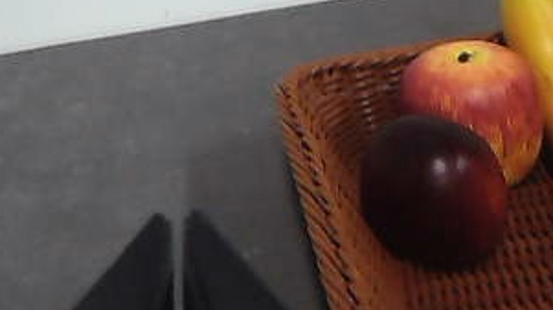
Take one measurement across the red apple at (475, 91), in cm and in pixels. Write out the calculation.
Real size: about 7.0 cm
Opposite edges: (420, 51), (540, 139)
Size in the image = sqrt((540 - 420)^2 + (139 - 51)^2) = 149 px
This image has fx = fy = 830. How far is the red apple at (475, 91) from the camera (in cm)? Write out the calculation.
Distance from the camera = focal length * real size / size in the image = 830 * 7.0 / 149 = 39.0 cm
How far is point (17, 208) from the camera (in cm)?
50.8
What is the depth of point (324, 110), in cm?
47.1
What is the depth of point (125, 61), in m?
0.706
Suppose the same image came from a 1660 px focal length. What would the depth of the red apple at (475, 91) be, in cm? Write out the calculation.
Distance from the camera = focal length * real size / size in the image = 1660 * 7.0 / 149 = 78.0 cm
